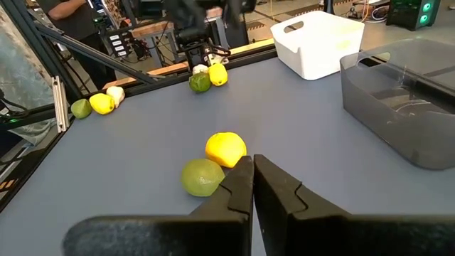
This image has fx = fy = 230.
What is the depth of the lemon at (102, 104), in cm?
58.0
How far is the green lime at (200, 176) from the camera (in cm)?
28.8
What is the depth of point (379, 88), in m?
0.405
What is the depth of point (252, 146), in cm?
37.3
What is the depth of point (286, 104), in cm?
45.1
